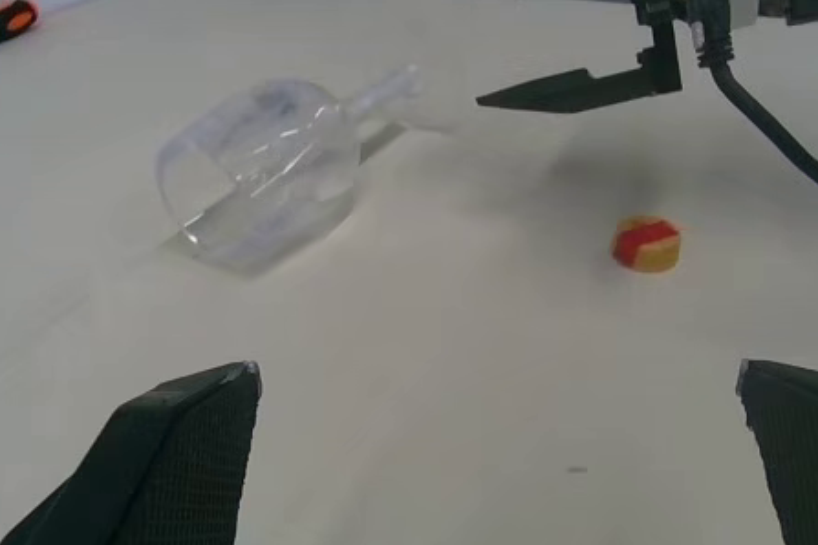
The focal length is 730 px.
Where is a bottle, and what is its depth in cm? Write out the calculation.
Position in the image: (260, 176)
Edges: (261, 86), (340, 222)
Apparent size = √((340 - 261)² + (222 - 86)²) = 157 px
True size ≈ 8.5 cm
Depth = focal length × true size / apparent size = 730 × 8.5 / 157 = 39.5 cm
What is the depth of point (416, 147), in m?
0.430
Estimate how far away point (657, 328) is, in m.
0.296
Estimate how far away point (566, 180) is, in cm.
38.9
